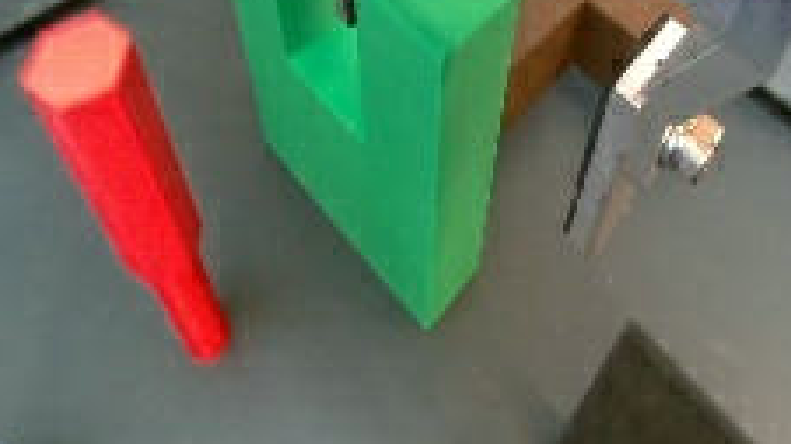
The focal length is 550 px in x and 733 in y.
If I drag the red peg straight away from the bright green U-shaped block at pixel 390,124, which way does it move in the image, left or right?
left
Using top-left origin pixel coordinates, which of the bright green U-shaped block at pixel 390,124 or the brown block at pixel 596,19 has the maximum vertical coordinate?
the bright green U-shaped block
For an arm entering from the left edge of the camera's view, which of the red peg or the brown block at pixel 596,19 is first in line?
the red peg
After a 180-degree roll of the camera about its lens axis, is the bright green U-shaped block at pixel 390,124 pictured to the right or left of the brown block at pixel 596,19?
right
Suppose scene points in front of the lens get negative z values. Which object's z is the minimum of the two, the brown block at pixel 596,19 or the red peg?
the brown block
